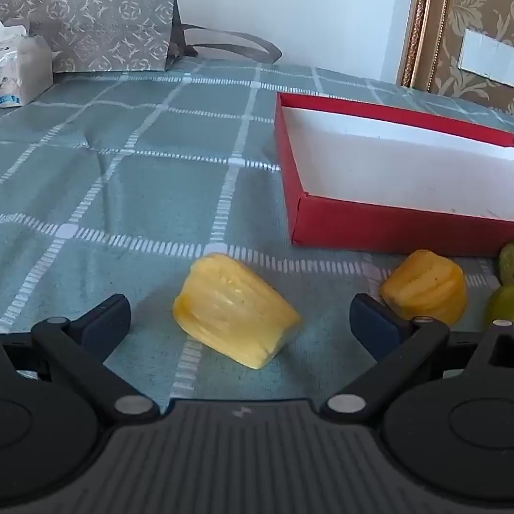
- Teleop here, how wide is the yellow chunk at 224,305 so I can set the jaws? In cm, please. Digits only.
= 4.6
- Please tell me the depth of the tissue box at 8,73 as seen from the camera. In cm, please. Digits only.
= 33.5
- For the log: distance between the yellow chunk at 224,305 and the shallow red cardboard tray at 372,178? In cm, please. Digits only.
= 19.0
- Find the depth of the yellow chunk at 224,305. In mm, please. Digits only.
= 136
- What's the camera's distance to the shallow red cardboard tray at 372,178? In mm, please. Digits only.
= 277
